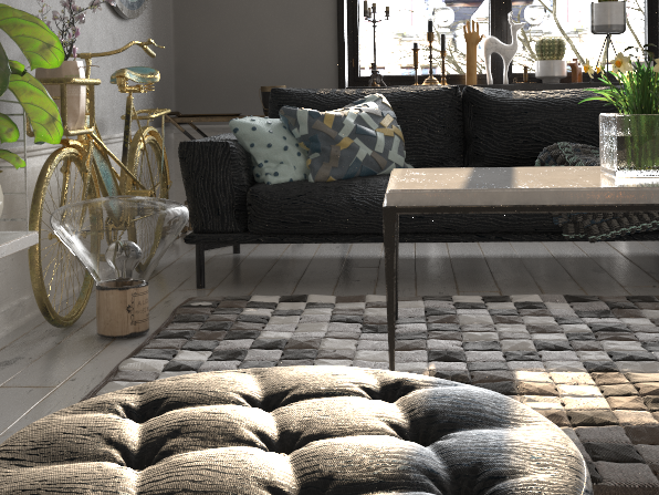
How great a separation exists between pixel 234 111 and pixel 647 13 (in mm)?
2384

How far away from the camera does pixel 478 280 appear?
396 cm

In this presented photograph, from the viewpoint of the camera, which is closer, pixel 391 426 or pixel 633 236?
pixel 391 426

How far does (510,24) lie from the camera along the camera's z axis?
5.44 m

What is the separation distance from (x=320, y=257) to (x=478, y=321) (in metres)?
1.50

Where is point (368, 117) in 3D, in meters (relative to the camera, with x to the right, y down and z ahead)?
(0.17, -0.54, 4.08)

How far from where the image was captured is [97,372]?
277cm

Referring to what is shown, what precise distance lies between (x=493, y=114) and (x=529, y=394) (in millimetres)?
2046

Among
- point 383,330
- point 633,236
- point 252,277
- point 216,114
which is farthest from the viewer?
point 216,114

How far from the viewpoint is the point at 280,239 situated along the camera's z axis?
381 centimetres

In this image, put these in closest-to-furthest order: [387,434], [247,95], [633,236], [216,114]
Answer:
1. [387,434]
2. [633,236]
3. [216,114]
4. [247,95]

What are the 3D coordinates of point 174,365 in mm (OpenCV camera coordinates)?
(-425, 320, 2746)

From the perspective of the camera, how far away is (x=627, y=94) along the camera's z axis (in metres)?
2.79

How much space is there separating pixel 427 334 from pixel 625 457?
1071 millimetres

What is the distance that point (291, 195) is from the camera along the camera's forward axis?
381 centimetres

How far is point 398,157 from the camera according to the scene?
409cm

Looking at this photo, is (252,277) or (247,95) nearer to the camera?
(252,277)

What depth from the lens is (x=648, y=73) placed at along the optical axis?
273 centimetres

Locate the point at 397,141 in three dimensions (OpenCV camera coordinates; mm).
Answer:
(288, -449, 4122)

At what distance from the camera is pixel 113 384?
8.48 feet

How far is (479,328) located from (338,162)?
113 cm

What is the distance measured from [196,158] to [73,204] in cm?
83

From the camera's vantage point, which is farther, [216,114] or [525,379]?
[216,114]
